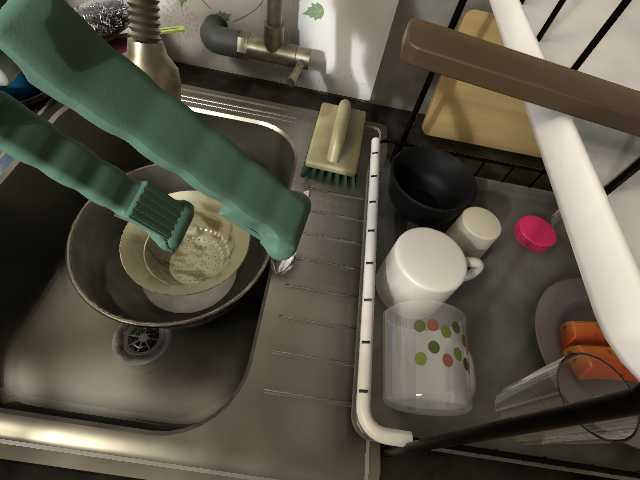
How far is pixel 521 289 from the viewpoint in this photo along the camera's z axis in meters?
0.447

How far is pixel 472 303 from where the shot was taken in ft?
1.397

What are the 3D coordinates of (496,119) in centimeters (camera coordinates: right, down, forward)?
(28.0, -19.1, 56.8)

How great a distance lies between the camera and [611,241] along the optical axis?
0.100 m

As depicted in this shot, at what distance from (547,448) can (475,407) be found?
0.074 metres

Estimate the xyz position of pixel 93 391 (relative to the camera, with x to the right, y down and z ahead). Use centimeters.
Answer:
(-30.1, 20.1, 47.6)

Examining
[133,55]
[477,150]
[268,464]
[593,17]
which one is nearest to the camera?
[593,17]

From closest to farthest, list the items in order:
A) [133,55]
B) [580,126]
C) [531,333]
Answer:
1. [580,126]
2. [133,55]
3. [531,333]

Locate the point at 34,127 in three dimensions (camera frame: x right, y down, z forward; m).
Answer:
(-0.135, -0.053, 0.169)

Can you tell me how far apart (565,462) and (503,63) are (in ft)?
1.078

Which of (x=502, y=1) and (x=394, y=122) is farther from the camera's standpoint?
(x=394, y=122)

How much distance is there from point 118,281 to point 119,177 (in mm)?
395

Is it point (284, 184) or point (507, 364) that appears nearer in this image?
point (507, 364)

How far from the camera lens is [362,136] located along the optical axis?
0.533 metres

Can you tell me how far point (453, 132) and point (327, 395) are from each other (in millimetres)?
457

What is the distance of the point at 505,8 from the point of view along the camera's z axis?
7.57 inches

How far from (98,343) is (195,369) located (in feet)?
0.474

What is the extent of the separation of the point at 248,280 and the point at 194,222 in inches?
5.55

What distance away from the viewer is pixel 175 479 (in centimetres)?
29.6

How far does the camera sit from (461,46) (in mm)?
127

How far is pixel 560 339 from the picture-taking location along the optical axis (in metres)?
0.408

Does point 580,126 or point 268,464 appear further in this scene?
point 268,464

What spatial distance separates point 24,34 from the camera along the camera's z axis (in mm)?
91
